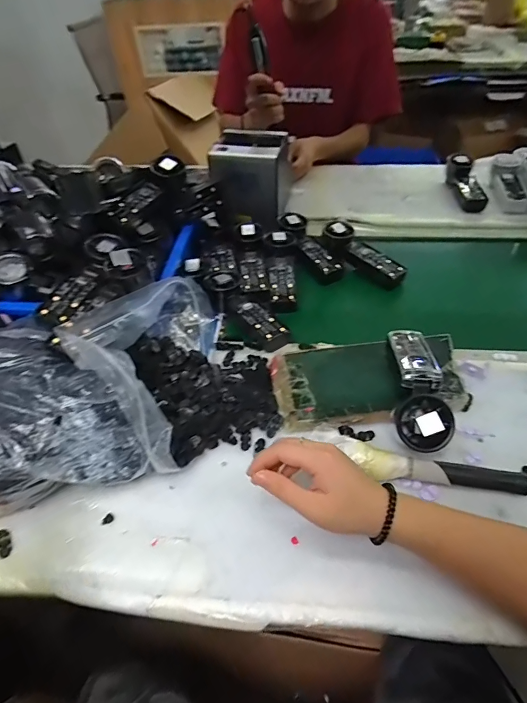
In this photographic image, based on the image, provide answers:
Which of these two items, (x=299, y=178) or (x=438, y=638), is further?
(x=299, y=178)

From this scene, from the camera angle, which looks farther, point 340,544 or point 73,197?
point 73,197

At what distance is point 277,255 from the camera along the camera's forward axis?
71.1 centimetres

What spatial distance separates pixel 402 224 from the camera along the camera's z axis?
33.15 inches

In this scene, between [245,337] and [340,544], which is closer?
[340,544]

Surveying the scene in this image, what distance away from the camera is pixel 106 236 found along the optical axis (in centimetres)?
57.9

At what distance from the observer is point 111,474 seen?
41.9 cm

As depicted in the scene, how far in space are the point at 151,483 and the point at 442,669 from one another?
437 millimetres

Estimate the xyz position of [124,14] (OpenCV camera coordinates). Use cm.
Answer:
(-58.9, -143.0, 176.5)

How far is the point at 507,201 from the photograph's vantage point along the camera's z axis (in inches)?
33.99

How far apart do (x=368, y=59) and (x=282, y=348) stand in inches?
33.97

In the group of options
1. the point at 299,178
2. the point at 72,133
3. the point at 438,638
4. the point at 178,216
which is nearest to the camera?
the point at 438,638

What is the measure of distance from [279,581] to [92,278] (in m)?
0.44

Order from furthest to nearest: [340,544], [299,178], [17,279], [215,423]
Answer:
[299,178] → [17,279] → [215,423] → [340,544]

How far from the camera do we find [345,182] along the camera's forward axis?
984 millimetres

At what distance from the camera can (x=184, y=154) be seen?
5.292 feet

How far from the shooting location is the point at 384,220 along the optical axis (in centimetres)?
84.8

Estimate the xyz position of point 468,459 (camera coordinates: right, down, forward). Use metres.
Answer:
(0.224, 0.118, 0.435)

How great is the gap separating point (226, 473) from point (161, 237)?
38.9 centimetres

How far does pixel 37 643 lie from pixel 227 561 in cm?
71.5

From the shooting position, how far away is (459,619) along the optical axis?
0.33 m

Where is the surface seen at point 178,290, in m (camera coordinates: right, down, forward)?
(-0.119, -0.086, 0.574)

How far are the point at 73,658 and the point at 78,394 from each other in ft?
2.42
